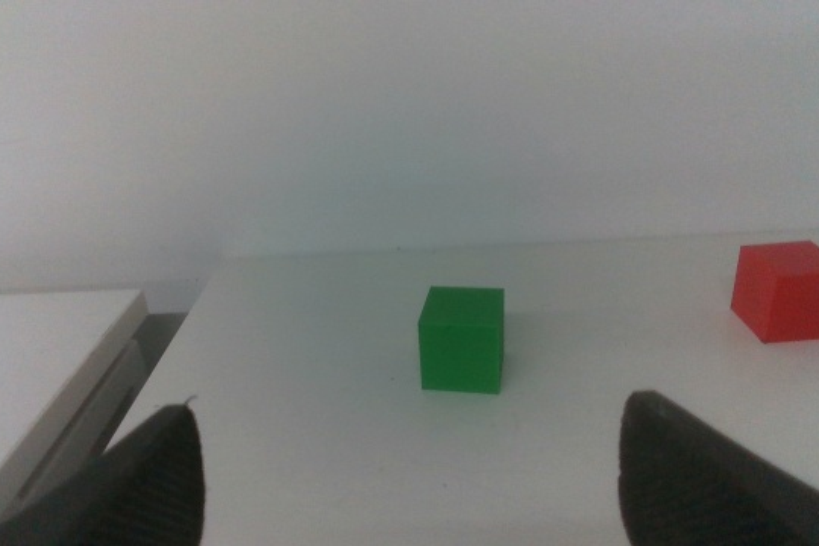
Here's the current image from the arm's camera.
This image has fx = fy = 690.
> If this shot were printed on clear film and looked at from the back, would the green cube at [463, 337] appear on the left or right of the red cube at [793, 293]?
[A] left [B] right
[B]
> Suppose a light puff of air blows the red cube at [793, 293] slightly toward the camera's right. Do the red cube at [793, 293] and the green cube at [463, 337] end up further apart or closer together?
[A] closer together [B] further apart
[B]
